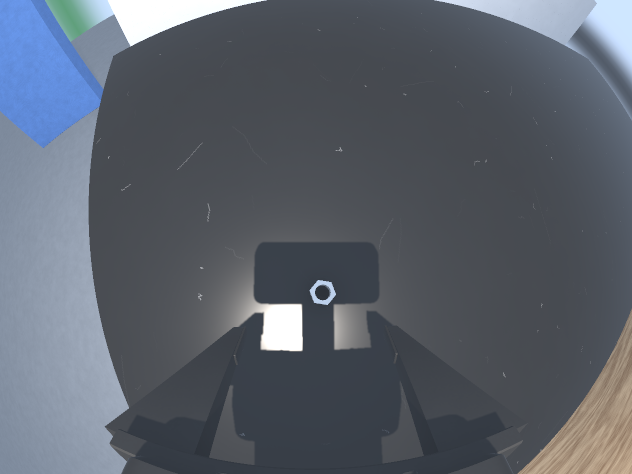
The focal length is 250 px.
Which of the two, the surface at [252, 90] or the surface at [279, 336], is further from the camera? the surface at [252, 90]
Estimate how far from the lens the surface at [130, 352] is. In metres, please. around 0.125 metres
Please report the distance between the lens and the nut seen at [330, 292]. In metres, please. around 0.139 metres
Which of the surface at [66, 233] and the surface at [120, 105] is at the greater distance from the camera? the surface at [66, 233]
